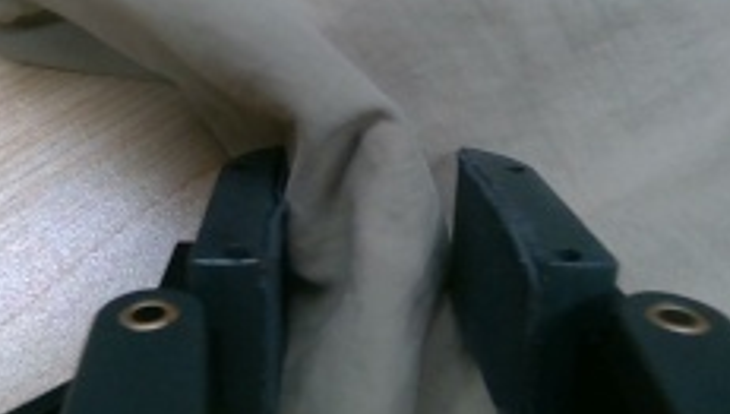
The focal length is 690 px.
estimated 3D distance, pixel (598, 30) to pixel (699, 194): 31 millimeters
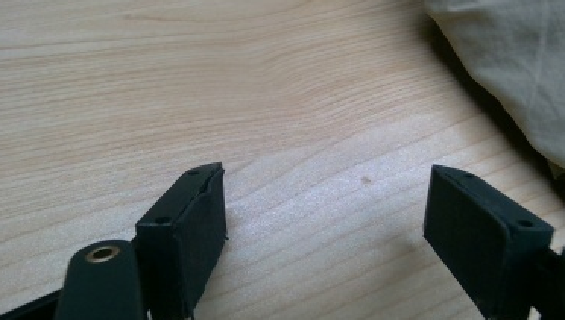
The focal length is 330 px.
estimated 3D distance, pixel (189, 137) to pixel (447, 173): 89 millimeters
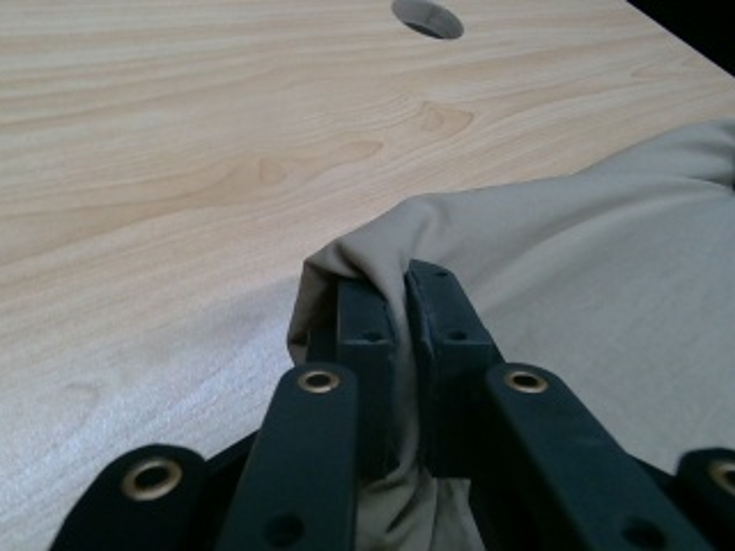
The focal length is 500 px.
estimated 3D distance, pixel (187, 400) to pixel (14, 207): 88 millimeters
